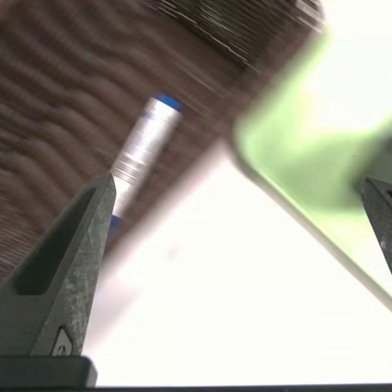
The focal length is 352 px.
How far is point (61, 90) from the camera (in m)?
0.32
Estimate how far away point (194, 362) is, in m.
0.27
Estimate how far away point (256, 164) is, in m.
0.29
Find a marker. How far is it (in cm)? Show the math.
Position in the image: (145, 142)
Endpoints: (120, 151), (150, 168)
Apparent size = √((150 − 120)² + (168 − 151)²) = 34 px
Real size ≈ 3.1 cm
Distance from the camera = focal length × real size ÷ apparent size = 352 × 3.1 ÷ 34 = 32.1 cm
